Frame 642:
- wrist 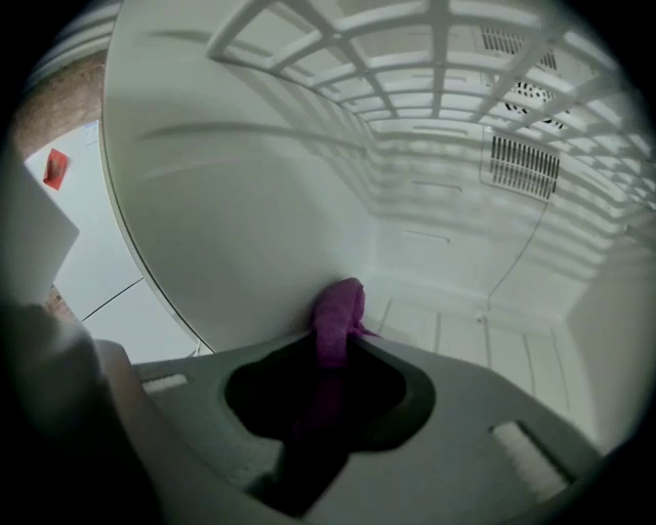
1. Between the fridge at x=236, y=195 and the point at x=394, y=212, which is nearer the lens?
It's the fridge at x=236, y=195.
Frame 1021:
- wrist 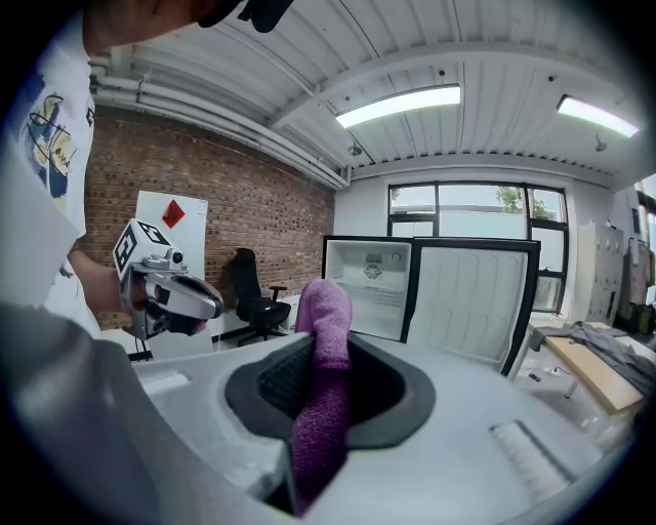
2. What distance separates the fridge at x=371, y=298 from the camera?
Its depth is about 816 mm.
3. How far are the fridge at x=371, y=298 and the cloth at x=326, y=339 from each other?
Roughly 790 mm.
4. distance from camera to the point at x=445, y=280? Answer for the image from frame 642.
The camera is 170 mm from the point at x=445, y=280.
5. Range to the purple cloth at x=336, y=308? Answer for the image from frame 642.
96 mm or so.
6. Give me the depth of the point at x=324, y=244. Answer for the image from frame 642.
About 116 mm from the camera.
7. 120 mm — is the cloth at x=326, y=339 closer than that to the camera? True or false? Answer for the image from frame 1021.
True
